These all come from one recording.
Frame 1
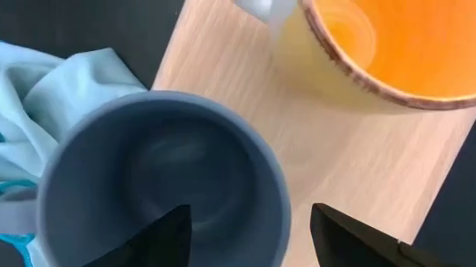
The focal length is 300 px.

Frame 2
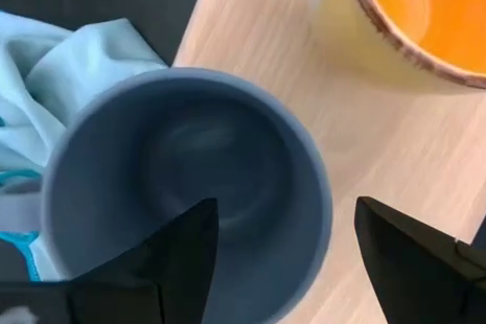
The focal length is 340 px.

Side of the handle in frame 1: left.
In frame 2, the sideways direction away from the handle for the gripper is right.
